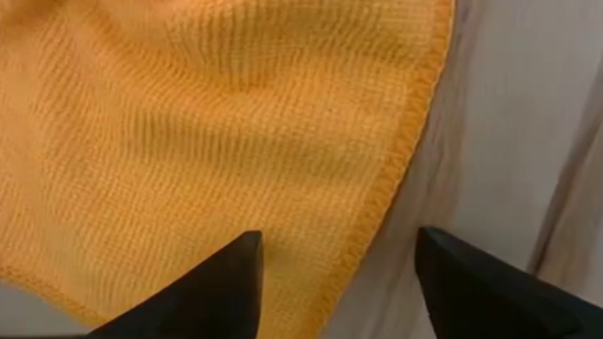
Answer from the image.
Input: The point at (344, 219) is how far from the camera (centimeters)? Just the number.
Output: 11.2
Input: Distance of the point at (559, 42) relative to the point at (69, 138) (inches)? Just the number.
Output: 5.0
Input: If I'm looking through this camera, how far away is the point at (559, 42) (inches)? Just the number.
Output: 4.0
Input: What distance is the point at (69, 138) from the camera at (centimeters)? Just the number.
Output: 12.3
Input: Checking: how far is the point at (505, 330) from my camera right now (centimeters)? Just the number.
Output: 6.8
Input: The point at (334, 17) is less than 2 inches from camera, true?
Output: No.
